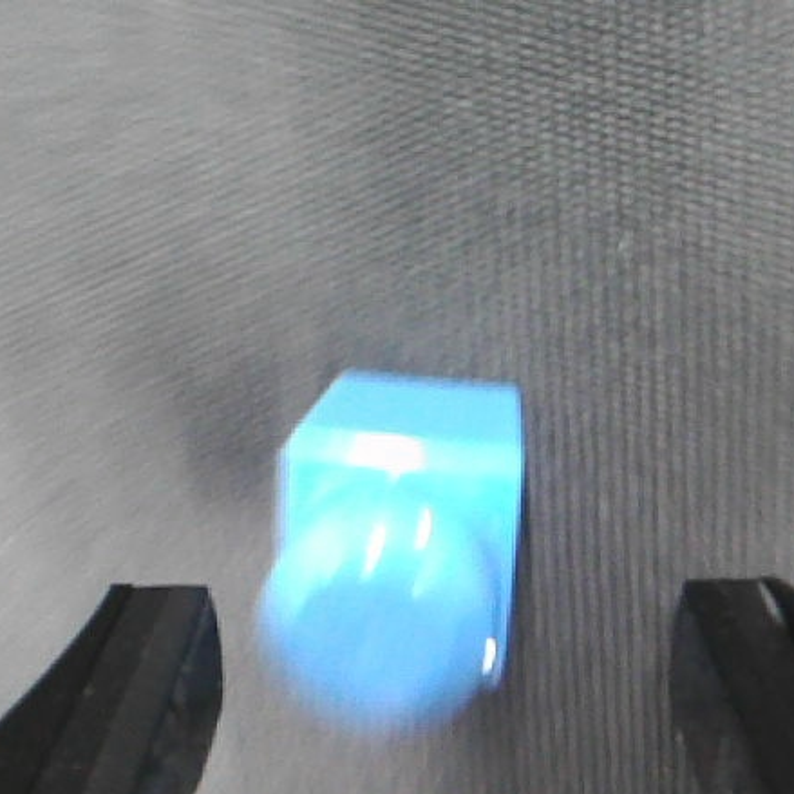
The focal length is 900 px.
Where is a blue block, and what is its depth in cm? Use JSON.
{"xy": [384, 606], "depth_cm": 10.4}
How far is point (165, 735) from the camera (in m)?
0.09
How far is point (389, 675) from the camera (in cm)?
10.5
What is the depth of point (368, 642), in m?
0.10
